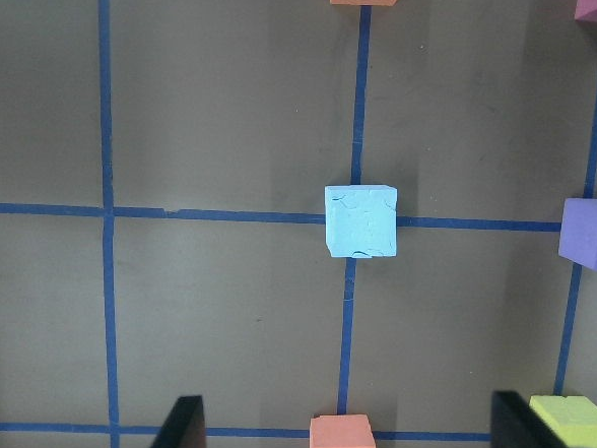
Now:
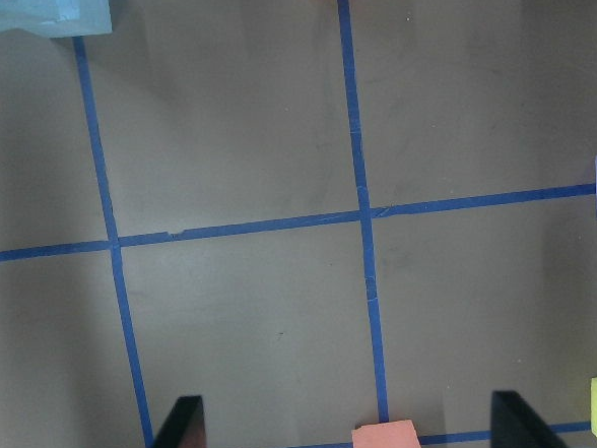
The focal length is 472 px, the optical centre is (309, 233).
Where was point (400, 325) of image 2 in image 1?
[370, 327]
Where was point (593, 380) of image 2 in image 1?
[532, 397]
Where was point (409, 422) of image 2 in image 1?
[365, 416]
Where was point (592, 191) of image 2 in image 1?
[557, 229]
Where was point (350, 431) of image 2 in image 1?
[309, 419]
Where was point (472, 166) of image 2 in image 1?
[457, 190]
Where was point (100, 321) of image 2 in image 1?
[82, 285]
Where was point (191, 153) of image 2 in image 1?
[198, 137]
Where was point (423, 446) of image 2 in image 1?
[376, 440]
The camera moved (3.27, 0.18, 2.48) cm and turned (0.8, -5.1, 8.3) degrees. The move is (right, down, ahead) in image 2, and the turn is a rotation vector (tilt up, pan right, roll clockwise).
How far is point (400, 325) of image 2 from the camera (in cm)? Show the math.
Same point in image 1: (370, 327)
Lens distortion: small
With the camera's turn undone = (370, 327) rotated by (-0.8, 5.1, -8.3) degrees = (427, 322)
Parallax in x = 427 - 400 = 27 px
Pixels from centre = 427 - 309 = 118 px
Depth = (focal length * move right - pixels from centre * move ahead) / parallax = (472 * 3.27 - 118 * 2.48) / 27 = (1543.44 - 292.64) / 27 = 1250.8 / 27 = 46.3 cm
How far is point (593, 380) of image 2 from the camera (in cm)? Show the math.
Same point in image 1: (532, 397)
Lens distortion: small
With the camera's turn undone = (532, 397) rotated by (-0.8, 5.1, -8.3) degrees = (610, 374)
Parallax in x = 610 - 593 = 17 px
Pixels from centre = 610 - 309 = 301 px
Depth = (focal length * move right - pixels from centre * move ahead) / parallax = (472 * 3.27 - 301 * 2.48) / 17 = (1543.44 - 746.48) / 17 = 796.96 / 17 = 46.9 cm
